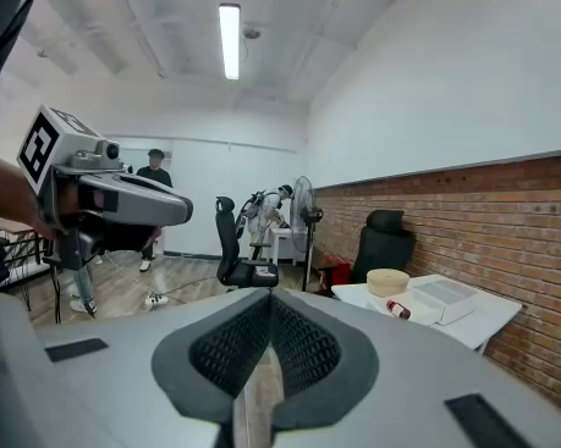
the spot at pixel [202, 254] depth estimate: 321.0 cm
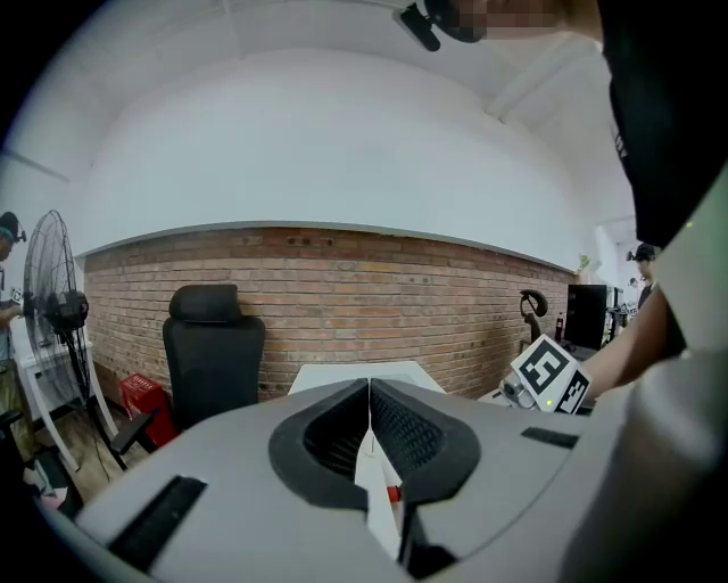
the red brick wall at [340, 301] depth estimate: 85.2 cm
